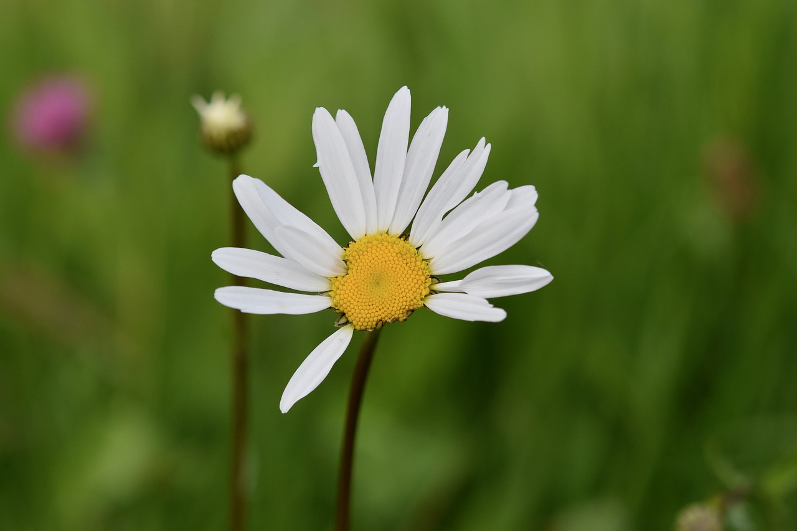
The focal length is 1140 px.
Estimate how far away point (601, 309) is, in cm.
27.4
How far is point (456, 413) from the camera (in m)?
0.274
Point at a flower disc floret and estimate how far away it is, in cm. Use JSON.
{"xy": [380, 281], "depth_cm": 16.2}
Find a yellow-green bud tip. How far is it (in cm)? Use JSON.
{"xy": [222, 122], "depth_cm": 19.0}
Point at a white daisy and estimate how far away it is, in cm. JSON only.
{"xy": [381, 238], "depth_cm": 16.8}
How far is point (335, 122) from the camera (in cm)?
16.5
